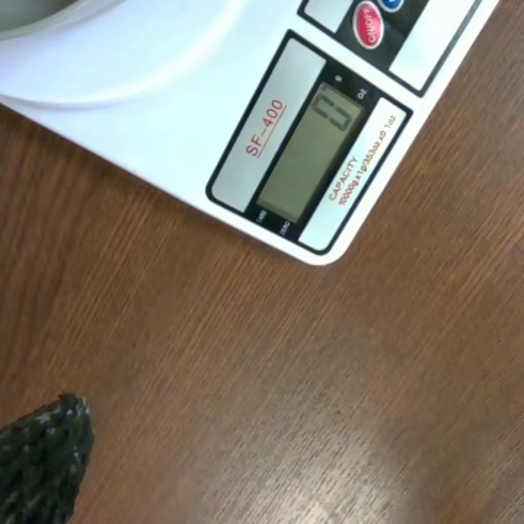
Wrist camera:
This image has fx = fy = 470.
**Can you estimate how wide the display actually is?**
0.7 inches.

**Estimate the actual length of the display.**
2.0 inches.

